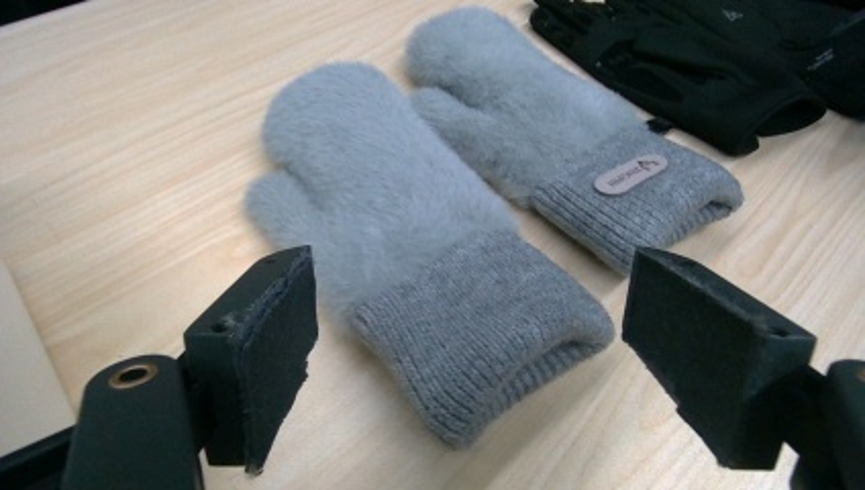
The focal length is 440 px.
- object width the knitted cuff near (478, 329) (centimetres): 8
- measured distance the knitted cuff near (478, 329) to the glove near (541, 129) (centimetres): 13
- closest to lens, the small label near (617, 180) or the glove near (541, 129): small label
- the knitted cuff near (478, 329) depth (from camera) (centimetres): 16
